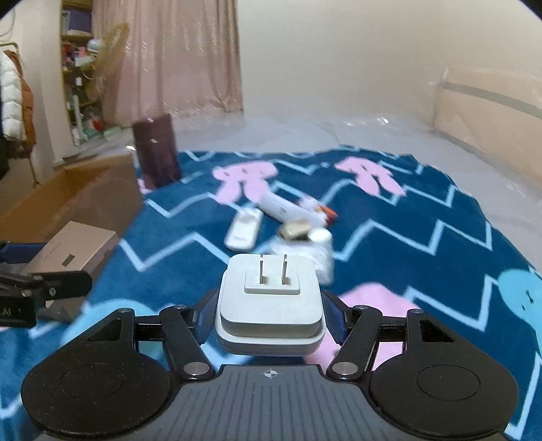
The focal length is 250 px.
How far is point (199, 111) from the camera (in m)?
1.93
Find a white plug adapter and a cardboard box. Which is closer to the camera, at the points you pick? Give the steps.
White plug adapter: pixel (270, 310), depth ≈ 11.3 cm
Cardboard box: pixel (98, 193), depth ≈ 34.5 cm
Compare the depths: 11.3 < 34.5
Answer: white plug adapter
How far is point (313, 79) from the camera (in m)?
1.20
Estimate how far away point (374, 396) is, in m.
0.04
